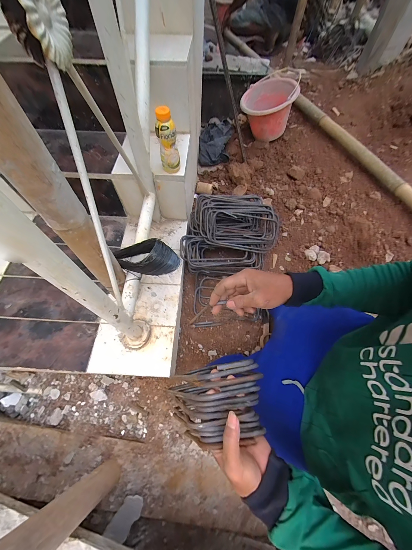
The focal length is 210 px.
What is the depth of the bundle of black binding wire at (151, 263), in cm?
56.8
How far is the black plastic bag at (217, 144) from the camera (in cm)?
119.6
